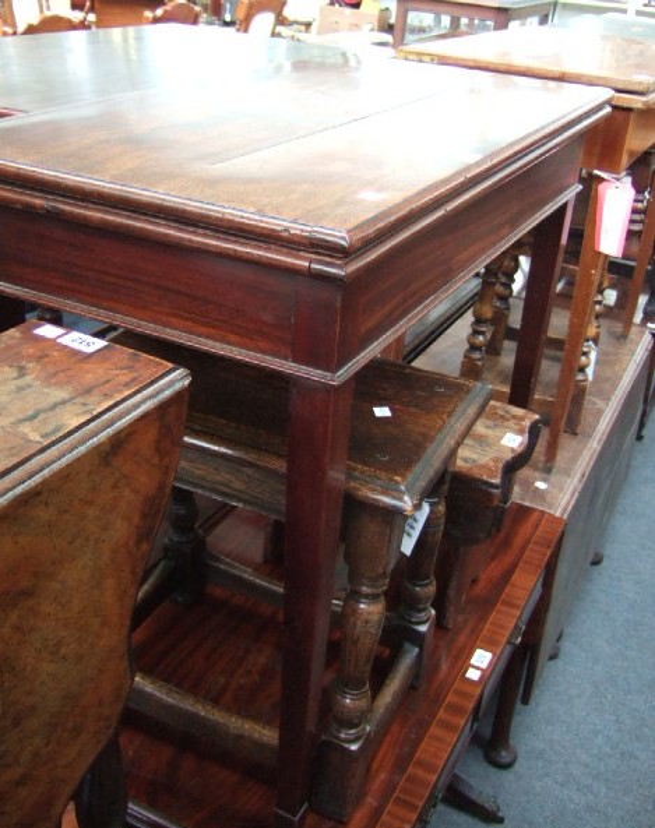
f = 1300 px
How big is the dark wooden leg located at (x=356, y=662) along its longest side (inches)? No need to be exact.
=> 15 in.
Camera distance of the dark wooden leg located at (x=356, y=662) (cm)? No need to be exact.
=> 158 cm.
